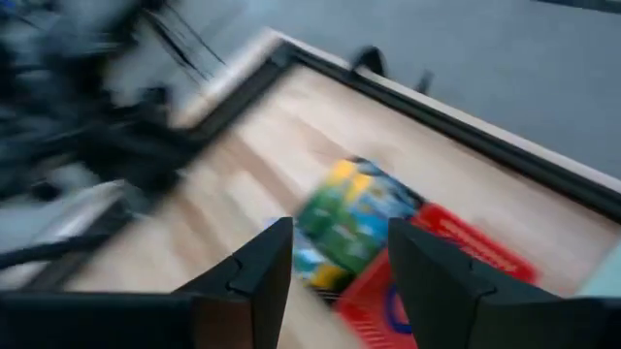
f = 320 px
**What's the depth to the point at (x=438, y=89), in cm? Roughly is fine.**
Roughly 153 cm.

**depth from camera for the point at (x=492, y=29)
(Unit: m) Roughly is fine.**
1.59 m.

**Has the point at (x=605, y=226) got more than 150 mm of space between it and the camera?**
yes

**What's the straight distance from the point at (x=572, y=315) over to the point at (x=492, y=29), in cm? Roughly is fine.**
Looks like 195 cm.

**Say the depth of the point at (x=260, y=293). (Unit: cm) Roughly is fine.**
That's 6 cm.

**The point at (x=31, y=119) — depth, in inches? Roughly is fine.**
Its depth is about 10 in.

